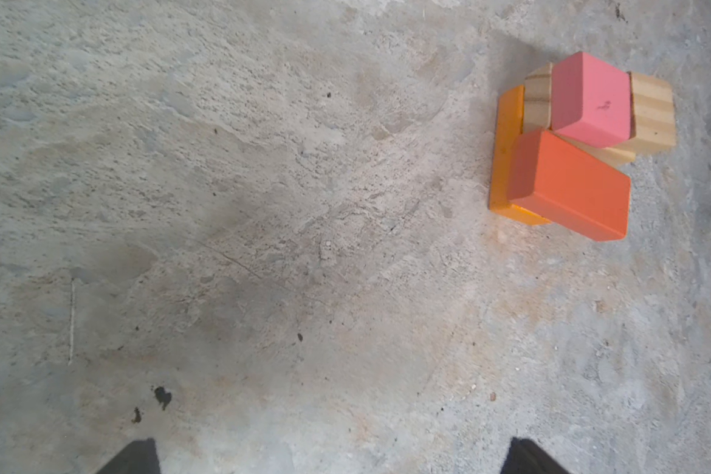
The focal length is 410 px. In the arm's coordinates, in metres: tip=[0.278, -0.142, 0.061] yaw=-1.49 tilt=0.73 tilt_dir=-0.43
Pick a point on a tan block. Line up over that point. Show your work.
Tan block: pixel (653, 105)
Spot straight below the gripper: (263, 404)
Offset right in the image ≈ 0.165 m
Offset up in the image ≈ 0.114 m
Image right, in the arm's axes = (cos(yaw), sin(yaw)) = (cos(-1.49), sin(-1.49)) = (0.081, -0.997)
Image up, in the arm's axes = (-sin(yaw), cos(yaw)) = (0.997, 0.081)
Move = offset right · image right + offset up · image up = 0.165 · (0.081, -0.997) + 0.114 · (0.997, 0.081) = (0.127, -0.155) m
New position = tip + move = (0.278, -0.142) + (0.127, -0.155) = (0.405, -0.297) m
Distance to move = √(0.127² + (-0.155)²) = 0.200 m
Lined up before the move (within 0.02 m)? 0.200 ≥ 0.02, so no
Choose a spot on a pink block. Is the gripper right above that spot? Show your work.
Pink block: pixel (592, 87)
Spot straight below the gripper: (263, 404)
Offset right in the image ≈ 0.124 m
Offset up in the image ≈ 0.114 m
Image right, in the arm's axes = (cos(yaw), sin(yaw)) = (cos(-1.49), sin(-1.49)) = (0.081, -0.997)
Image up, in the arm's axes = (-sin(yaw), cos(yaw)) = (0.997, 0.081)
Move = offset right · image right + offset up · image up = 0.124 · (0.081, -0.997) + 0.114 · (0.997, 0.081) = (0.124, -0.114) m
New position = tip + move = (0.278, -0.142) + (0.124, -0.114) = (0.402, -0.256) m
Distance to move = √(0.124² + (-0.114)²) = 0.168 m
Lined up (within 0.02 m)? 0.168 ≥ 0.02, so no
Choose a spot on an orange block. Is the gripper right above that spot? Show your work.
Orange block: pixel (564, 186)
Spot straight below the gripper: (263, 404)
Offset right in the image ≈ 0.123 m
Offset up in the image ≈ 0.078 m
Image right, in the arm's axes = (cos(yaw), sin(yaw)) = (cos(-1.49), sin(-1.49)) = (0.081, -0.997)
Image up, in the arm's axes = (-sin(yaw), cos(yaw)) = (0.997, 0.081)
Move = offset right · image right + offset up · image up = 0.123 · (0.081, -0.997) + 0.078 · (0.997, 0.081) = (0.088, -0.116) m
New position = tip + move = (0.278, -0.142) + (0.088, -0.116) = (0.366, -0.258) m
Distance to move = √(0.088² + (-0.116)²) = 0.146 m
Lined up (within 0.02 m)? 0.146 ≥ 0.02, so no
